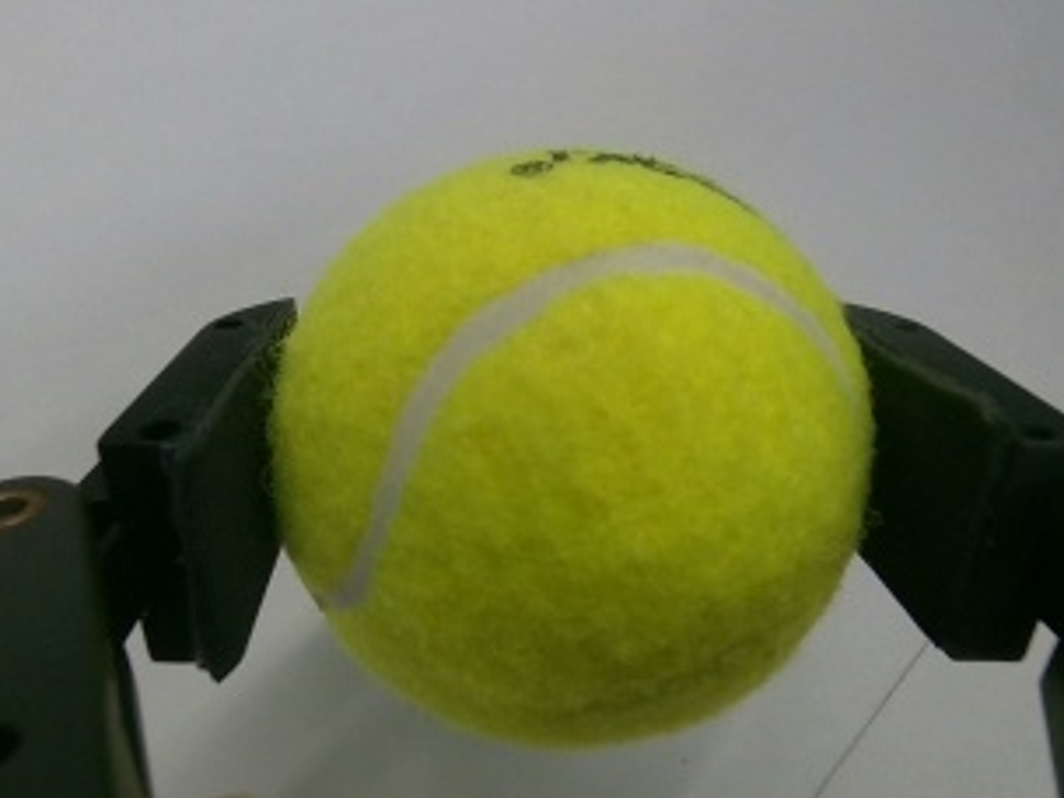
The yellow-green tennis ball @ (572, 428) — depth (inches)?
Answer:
2.6 in
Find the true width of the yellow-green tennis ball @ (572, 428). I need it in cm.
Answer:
6.5 cm
